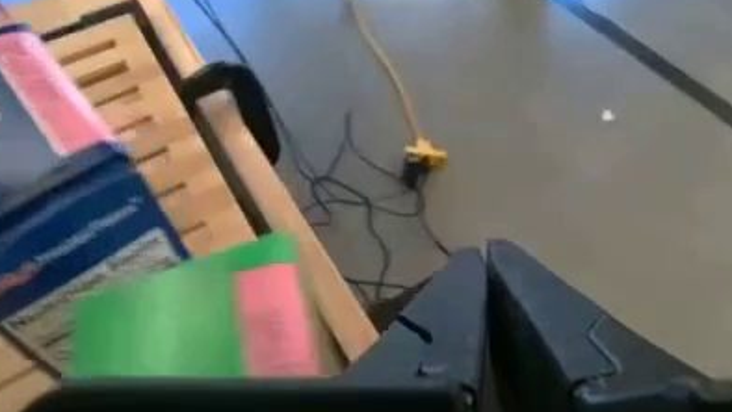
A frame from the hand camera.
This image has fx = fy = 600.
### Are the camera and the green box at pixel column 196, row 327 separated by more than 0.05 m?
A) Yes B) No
A

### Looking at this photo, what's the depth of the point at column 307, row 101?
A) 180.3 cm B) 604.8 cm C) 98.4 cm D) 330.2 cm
A

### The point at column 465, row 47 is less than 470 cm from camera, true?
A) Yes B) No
A

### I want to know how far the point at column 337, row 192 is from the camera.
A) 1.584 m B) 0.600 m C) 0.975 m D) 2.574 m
A

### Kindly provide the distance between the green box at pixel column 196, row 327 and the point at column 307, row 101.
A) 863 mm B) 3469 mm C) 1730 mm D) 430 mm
C

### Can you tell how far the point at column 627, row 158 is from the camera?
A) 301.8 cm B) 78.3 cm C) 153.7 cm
C

